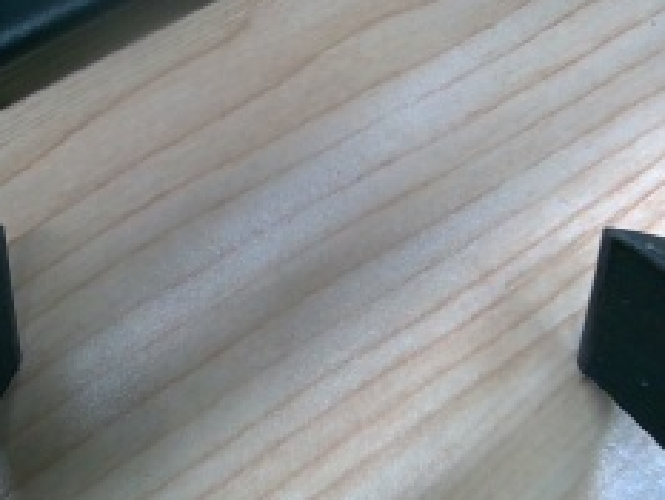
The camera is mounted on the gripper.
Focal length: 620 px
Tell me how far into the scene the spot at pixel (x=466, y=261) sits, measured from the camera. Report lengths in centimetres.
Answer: Around 12.5 cm.
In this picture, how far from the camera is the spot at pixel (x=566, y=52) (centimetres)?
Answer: It's roughly 14.6 cm from the lens.
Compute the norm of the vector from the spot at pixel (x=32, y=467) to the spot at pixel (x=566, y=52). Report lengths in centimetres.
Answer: The distance is about 13.9 cm.
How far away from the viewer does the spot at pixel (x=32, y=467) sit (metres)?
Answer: The spot at pixel (x=32, y=467) sits about 0.100 m away.
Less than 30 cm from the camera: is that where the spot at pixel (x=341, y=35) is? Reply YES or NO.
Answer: YES.
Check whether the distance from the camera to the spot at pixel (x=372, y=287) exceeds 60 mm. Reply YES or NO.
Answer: YES.
